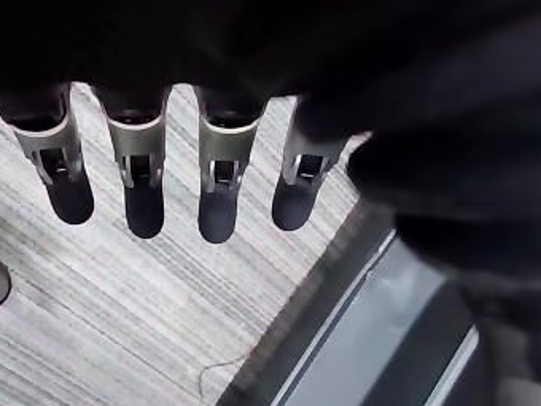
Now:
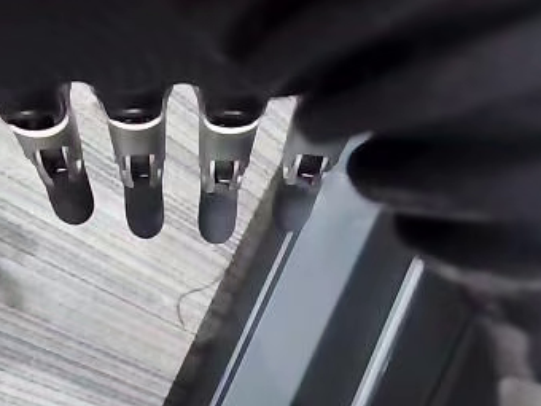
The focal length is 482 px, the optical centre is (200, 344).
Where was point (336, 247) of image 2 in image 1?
[368, 347]
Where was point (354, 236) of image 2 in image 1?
[387, 339]
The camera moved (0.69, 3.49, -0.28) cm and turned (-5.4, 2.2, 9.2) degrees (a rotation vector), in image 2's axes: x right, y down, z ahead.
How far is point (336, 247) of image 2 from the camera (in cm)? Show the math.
In image 1: (368, 347)
Lens distortion: small
Corrected for the turn = (368, 347) rotated by (5.4, -2.2, -9.2) degrees = (343, 277)
Shift in y = 277 − 247 = 30 px
Pixels from centre = 277 − 344 = -67 px
Depth = (focal length × move down − pixels from centre × move ahead) / shift = (482 × 3.49 − (-67) × (-0.28)) / 30 = (1682.18 − 18.76) / 30 = 1663.42 / 30 = 55.4 cm
